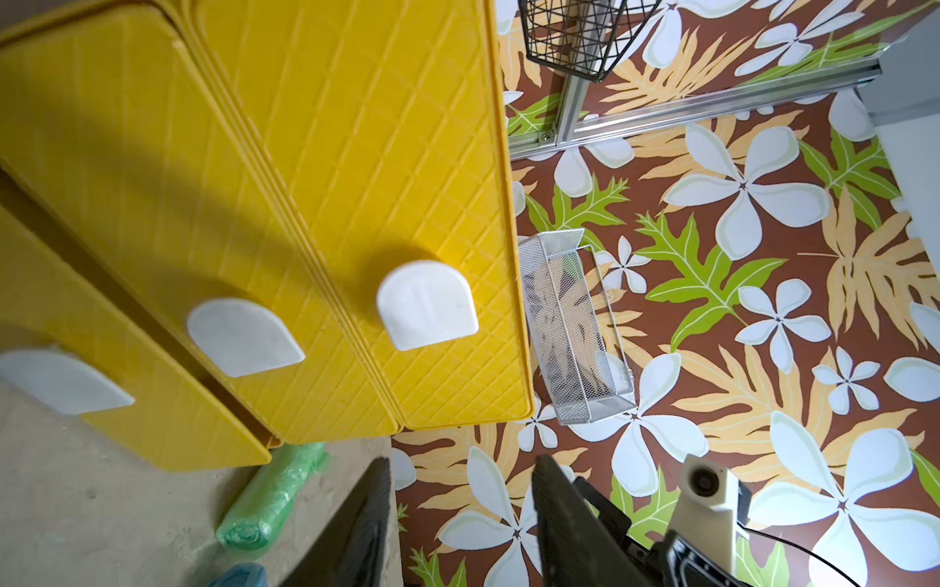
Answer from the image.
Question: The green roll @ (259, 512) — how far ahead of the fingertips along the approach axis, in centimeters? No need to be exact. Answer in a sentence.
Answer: The approach-axis offset between the TCP and the green roll @ (259, 512) is 8 cm.

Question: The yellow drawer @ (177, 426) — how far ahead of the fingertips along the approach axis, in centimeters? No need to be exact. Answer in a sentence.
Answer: The approach-axis offset between the TCP and the yellow drawer @ (177, 426) is 5 cm.

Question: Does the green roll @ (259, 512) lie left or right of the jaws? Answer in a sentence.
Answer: Relative to the end effector, the green roll @ (259, 512) falls on the left.

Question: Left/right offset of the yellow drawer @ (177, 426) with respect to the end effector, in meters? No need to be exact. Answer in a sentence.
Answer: Lining my fingers up with the yellow drawer @ (177, 426) takes a sideways move of 0.14 m to the left.

